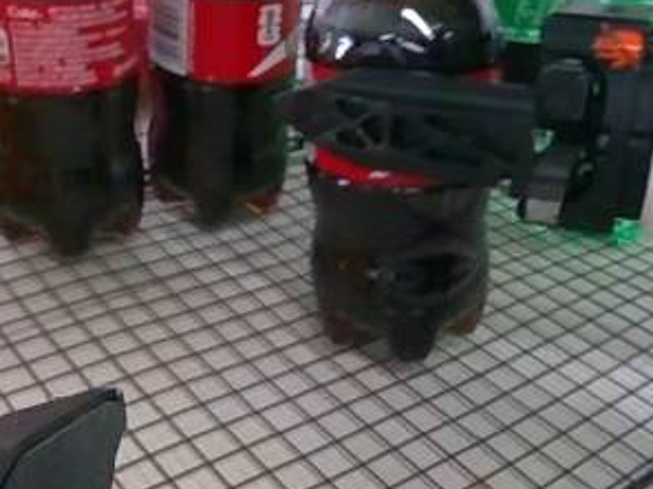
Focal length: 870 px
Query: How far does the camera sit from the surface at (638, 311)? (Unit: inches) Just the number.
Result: 13.6
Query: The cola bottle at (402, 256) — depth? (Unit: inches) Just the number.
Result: 10.7
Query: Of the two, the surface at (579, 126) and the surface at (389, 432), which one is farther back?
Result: surface at (389, 432)
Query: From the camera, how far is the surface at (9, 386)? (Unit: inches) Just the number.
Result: 10.7
